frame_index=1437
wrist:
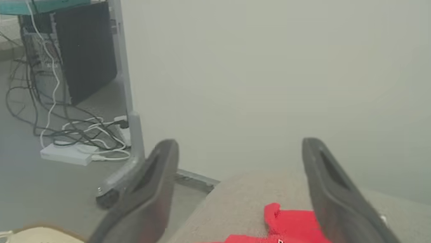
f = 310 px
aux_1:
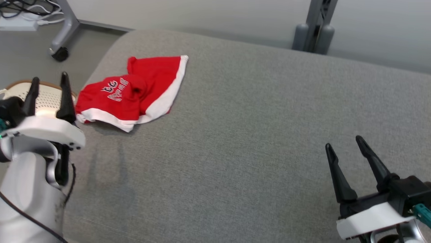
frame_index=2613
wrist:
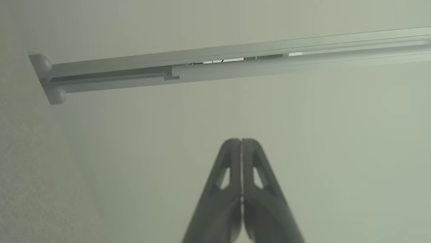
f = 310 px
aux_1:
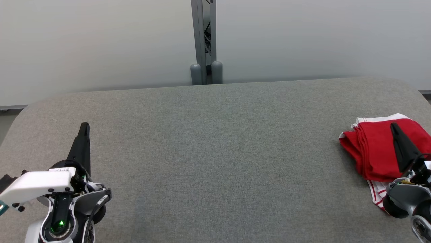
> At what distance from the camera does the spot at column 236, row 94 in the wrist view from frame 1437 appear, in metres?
0.797m
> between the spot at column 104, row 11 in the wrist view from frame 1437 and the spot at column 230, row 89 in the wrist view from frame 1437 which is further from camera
the spot at column 104, row 11 in the wrist view from frame 1437
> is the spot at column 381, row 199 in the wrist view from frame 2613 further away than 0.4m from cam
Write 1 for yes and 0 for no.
1
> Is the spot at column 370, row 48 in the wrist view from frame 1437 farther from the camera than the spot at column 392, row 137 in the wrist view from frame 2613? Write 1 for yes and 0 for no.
0
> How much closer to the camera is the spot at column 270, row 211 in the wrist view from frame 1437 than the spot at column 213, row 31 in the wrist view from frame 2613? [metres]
0.275m
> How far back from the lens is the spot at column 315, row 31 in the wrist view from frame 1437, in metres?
0.639m
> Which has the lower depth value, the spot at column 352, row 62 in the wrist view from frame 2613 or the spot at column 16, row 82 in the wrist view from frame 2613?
the spot at column 16, row 82 in the wrist view from frame 2613
